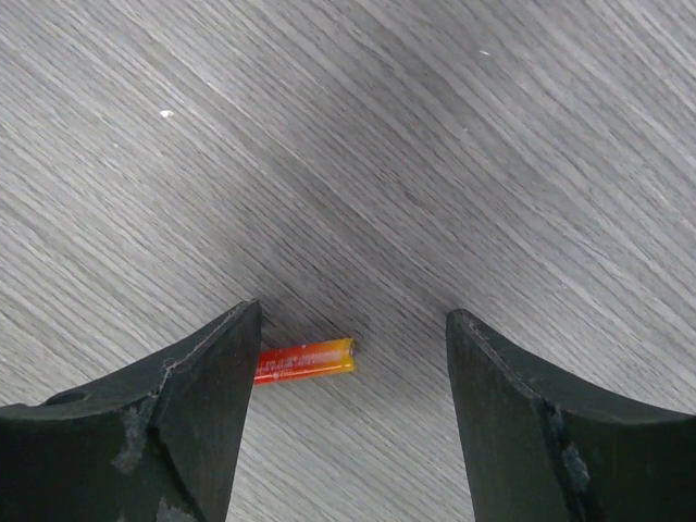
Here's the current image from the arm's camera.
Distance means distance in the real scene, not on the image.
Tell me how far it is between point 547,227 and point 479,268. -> 1.0 inches
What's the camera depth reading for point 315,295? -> 6.0 inches
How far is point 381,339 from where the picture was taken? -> 6.1 inches
